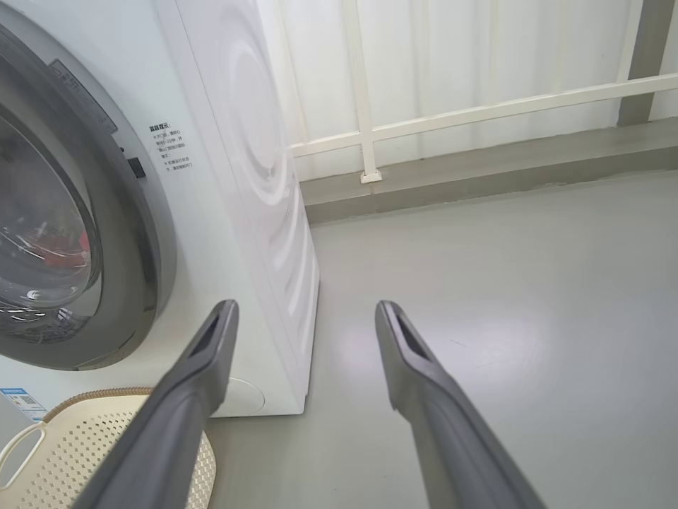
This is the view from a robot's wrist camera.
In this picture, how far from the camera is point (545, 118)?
About 1.231 m

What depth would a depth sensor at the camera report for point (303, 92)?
About 1.113 m

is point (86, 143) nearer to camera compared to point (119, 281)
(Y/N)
Y

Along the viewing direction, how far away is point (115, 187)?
About 0.298 m

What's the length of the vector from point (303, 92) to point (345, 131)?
About 0.190 m

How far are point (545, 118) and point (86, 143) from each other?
About 1.367 m

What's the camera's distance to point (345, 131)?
About 1.182 m

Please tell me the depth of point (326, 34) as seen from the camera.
About 1.031 m

